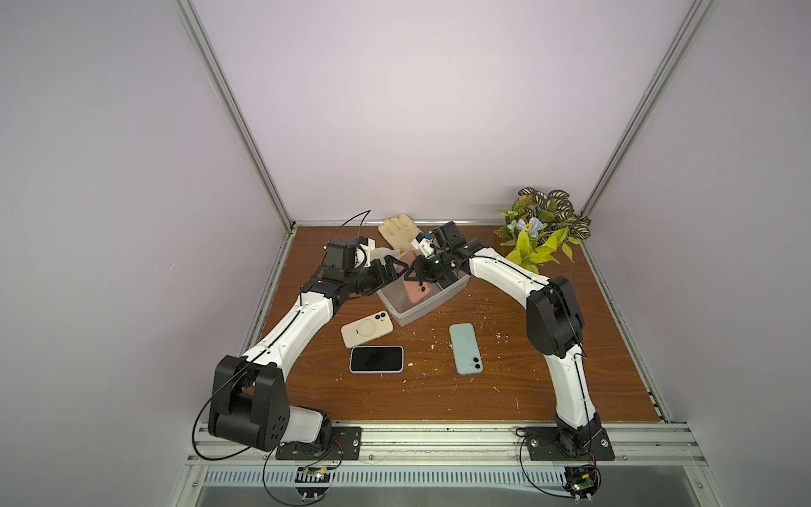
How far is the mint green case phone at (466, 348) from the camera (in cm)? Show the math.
Real size ≈ 14.8 cm
Edges: (462, 323), (471, 374)
Size in the image = sqrt((471 - 462)^2 + (374 - 323)^2) = 52 px
Focal length ≈ 310 px
Depth = focal length * real size / size in the image = 310 * 14.8 / 52 = 88.2 cm
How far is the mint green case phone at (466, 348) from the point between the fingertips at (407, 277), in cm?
27.3
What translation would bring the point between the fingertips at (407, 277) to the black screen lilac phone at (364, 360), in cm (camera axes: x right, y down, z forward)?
-12.4, 23.8, -3.4
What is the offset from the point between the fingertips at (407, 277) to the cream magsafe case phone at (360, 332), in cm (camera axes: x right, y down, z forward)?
-14.3, 16.9, 0.6
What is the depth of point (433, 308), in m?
0.986
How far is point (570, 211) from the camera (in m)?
0.909
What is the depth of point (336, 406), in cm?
83.7
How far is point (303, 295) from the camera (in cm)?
59.0
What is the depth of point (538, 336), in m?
0.573
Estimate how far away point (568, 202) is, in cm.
93.2
